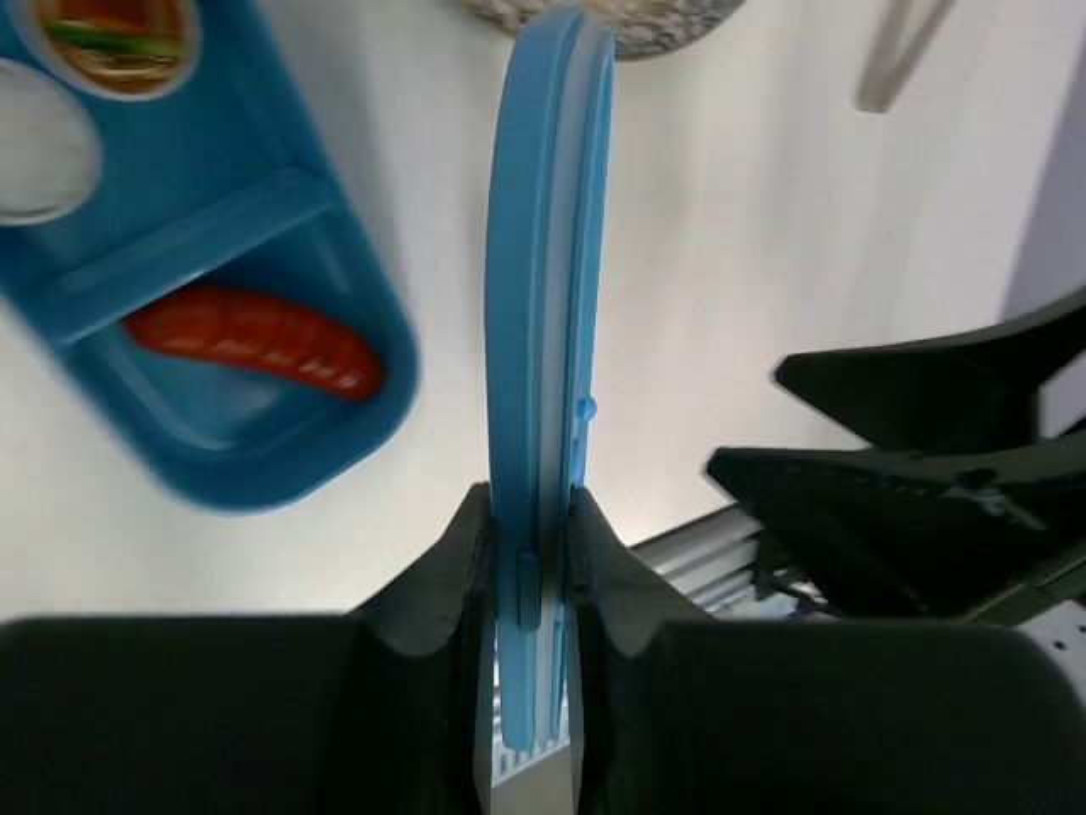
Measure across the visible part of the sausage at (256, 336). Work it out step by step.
Physical span ≈ 2.6 cm
Edges: (248, 369), (266, 296)
Span in the image = √((266 − 248)² + (369 − 296)²) = 75 px
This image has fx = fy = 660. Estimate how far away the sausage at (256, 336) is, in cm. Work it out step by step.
Distance = focal length × physical span ÷ span in the image = 660 × 2.6 ÷ 75 = 22.9 cm
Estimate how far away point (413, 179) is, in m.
0.272
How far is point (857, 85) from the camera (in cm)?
40.5
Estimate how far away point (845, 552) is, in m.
0.207
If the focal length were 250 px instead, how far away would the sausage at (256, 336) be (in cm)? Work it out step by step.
Distance = focal length × physical span ÷ span in the image = 250 × 2.6 ÷ 75 = 8.7 cm
